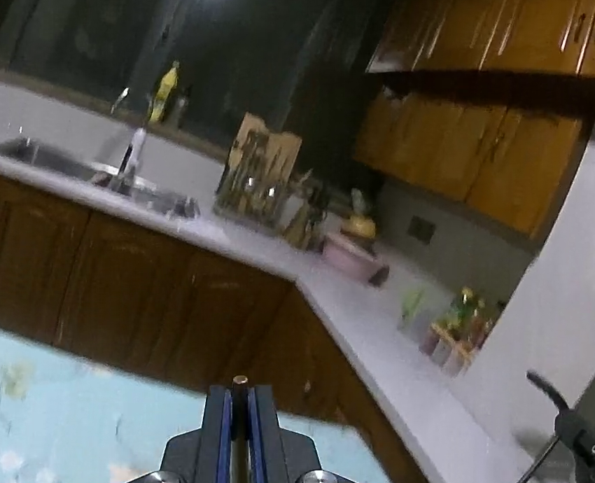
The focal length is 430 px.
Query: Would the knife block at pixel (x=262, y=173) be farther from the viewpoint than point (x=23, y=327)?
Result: yes
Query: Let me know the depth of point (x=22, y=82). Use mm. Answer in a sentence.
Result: Seen from the camera, point (x=22, y=82) lies at a depth of 1483 millimetres.
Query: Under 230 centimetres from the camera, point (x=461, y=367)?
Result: yes
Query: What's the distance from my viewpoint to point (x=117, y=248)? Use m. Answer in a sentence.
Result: The z-distance from the camera to point (x=117, y=248) is 1.287 metres.
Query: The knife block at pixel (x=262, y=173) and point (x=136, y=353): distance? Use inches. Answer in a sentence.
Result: In the real scene, the knife block at pixel (x=262, y=173) and point (x=136, y=353) are separated by 33.9 inches, point to point.
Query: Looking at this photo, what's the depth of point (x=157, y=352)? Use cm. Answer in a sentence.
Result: The camera is separated from point (x=157, y=352) by 144.4 centimetres.
